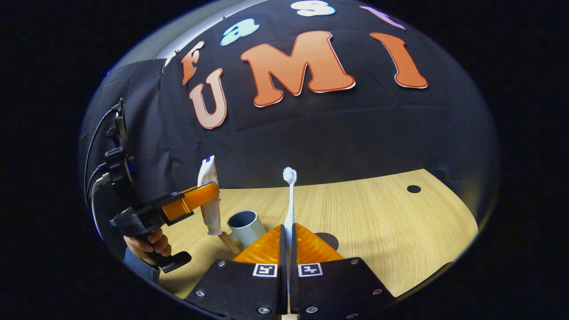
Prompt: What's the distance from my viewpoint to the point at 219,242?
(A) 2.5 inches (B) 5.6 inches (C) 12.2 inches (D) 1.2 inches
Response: C

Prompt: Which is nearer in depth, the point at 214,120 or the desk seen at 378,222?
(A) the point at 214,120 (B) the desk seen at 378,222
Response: B

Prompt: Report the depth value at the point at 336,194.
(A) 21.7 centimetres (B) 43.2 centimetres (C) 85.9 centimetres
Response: B

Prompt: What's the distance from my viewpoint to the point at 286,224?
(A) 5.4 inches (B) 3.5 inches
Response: A

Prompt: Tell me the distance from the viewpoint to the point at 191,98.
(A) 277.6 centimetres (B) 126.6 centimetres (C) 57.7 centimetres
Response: C

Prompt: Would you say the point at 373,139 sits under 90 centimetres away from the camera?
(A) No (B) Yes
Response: B

